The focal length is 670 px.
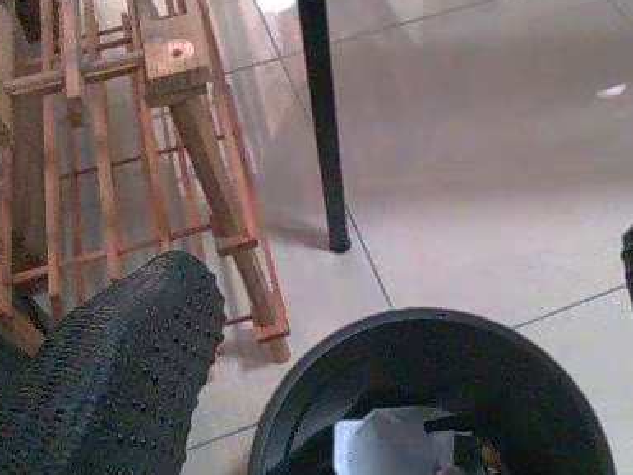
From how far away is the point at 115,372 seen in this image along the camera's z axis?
71 mm

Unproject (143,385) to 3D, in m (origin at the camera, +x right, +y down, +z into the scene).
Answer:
(-0.020, 0.017, 0.078)

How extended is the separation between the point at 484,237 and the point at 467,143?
0.468ft

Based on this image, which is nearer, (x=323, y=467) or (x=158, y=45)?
(x=158, y=45)

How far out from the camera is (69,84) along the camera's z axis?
0.359m

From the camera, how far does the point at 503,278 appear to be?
75.8 cm

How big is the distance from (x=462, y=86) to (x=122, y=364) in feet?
2.932

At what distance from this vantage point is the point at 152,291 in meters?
0.085

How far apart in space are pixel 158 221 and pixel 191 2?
0.198m

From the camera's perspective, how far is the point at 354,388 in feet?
1.843

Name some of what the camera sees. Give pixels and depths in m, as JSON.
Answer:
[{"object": "table leg", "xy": [309, 46], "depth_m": 0.541}]

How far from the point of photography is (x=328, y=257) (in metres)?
0.793

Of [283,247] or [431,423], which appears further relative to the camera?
[283,247]

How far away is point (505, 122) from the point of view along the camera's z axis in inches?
34.27

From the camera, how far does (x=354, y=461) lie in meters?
0.575

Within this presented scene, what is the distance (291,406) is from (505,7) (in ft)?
2.441

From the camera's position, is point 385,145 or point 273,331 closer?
point 273,331

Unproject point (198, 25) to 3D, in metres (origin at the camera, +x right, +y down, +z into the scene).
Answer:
(-0.068, -0.121, 0.384)
